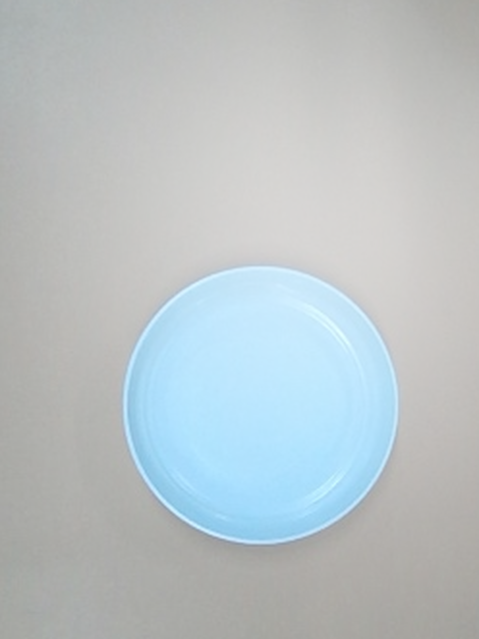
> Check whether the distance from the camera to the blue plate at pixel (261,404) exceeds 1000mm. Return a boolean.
False
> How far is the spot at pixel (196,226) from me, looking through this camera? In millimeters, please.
563mm.
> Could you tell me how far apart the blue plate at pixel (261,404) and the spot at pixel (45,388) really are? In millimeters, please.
153mm.
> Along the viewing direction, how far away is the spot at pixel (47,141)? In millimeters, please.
558mm.
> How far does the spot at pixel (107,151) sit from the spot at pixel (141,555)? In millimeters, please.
290mm.
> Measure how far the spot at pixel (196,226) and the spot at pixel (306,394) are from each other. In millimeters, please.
147mm.
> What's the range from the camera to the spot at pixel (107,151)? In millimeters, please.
562mm.
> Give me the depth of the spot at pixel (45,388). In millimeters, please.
540mm.
